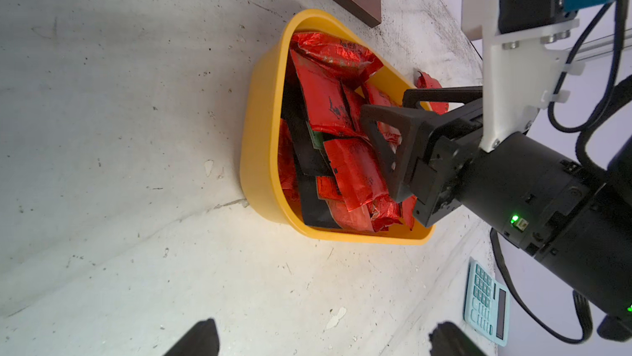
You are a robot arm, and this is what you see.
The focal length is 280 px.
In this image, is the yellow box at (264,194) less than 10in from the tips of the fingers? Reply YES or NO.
YES
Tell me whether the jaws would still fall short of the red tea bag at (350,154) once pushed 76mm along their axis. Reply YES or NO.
YES
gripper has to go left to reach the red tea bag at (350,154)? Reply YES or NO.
NO
